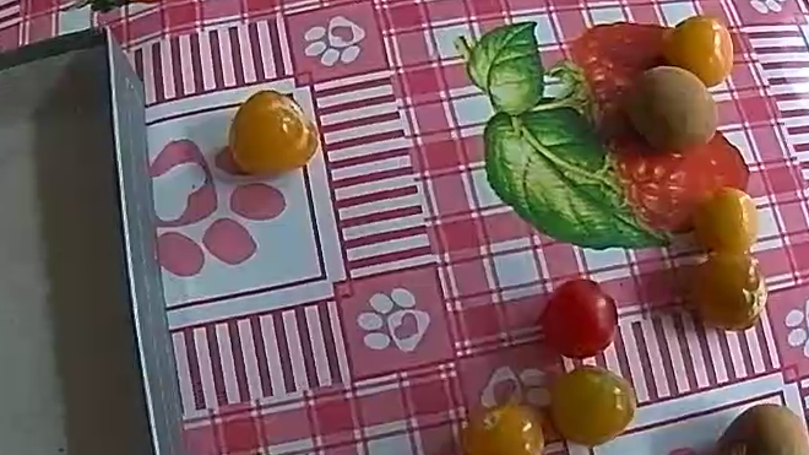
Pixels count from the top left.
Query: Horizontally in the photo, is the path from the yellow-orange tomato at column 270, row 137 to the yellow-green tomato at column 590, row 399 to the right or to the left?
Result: Right.
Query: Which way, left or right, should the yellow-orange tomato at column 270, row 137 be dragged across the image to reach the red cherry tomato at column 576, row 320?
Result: Right.
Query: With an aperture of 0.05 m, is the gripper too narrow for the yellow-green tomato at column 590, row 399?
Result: No.
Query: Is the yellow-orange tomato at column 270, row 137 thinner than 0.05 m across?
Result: Yes.
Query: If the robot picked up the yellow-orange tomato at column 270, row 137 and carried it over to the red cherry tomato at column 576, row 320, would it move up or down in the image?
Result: Down.
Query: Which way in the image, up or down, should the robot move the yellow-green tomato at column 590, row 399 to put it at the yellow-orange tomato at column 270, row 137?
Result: Up.
